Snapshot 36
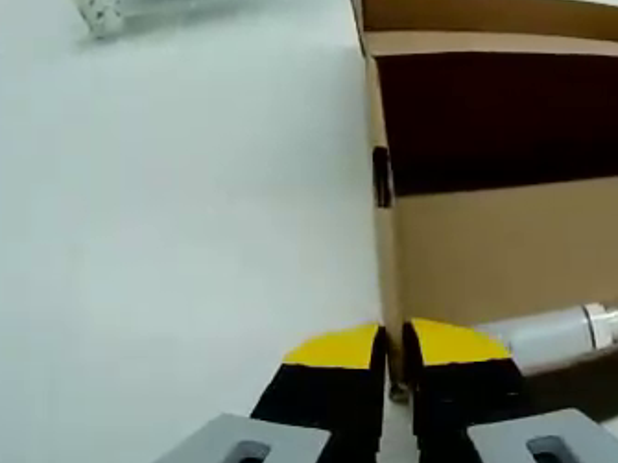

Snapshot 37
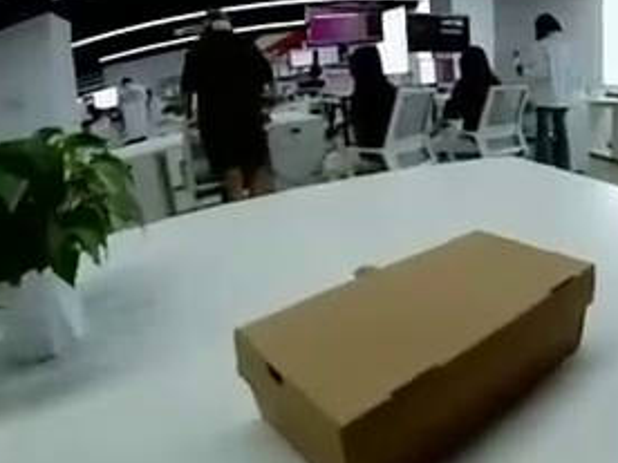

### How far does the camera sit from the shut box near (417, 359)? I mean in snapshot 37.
~303 mm

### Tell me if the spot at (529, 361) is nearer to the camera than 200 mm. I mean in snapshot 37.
No

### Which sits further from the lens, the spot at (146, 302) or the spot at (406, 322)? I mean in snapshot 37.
The spot at (146, 302)

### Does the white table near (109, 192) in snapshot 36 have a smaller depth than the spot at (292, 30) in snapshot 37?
Yes

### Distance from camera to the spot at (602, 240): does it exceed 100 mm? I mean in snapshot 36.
Yes

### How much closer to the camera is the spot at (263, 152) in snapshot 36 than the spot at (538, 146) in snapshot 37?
3096 mm

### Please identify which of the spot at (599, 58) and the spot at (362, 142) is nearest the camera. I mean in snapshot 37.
The spot at (362, 142)

